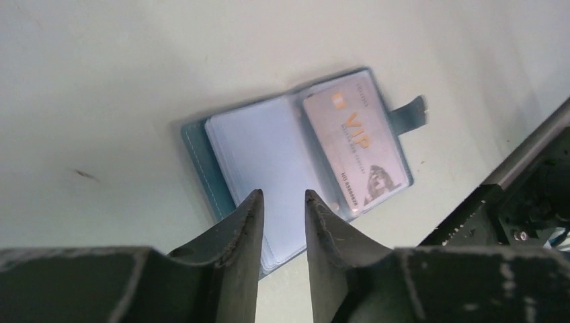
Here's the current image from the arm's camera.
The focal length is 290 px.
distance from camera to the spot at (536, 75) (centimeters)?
34.1 centimeters.
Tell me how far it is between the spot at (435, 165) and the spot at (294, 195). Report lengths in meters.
0.148 meters.
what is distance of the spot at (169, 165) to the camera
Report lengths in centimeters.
17.0 centimeters.
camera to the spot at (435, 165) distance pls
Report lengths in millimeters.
258 millimeters.
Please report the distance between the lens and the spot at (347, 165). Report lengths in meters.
0.202 meters.
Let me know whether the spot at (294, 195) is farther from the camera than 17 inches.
No.
